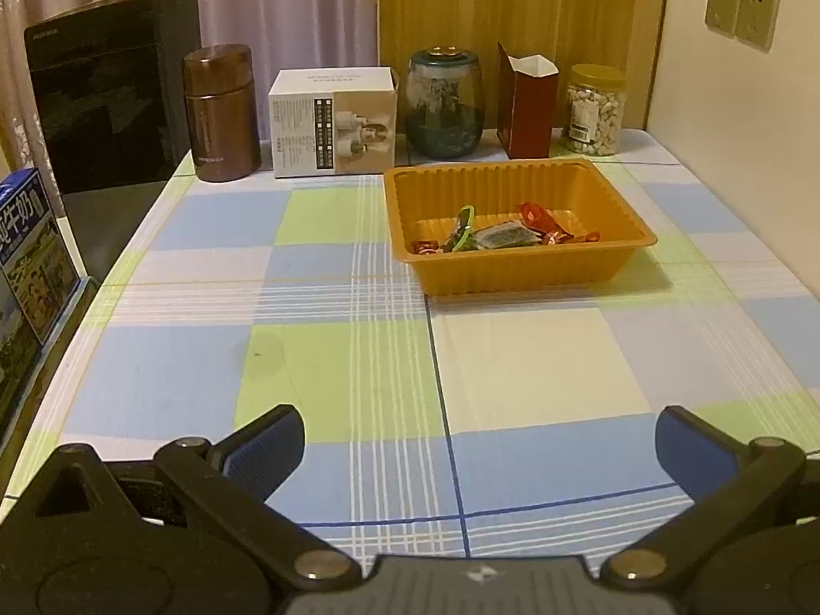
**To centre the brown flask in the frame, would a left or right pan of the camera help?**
left

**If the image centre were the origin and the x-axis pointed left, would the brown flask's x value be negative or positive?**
positive

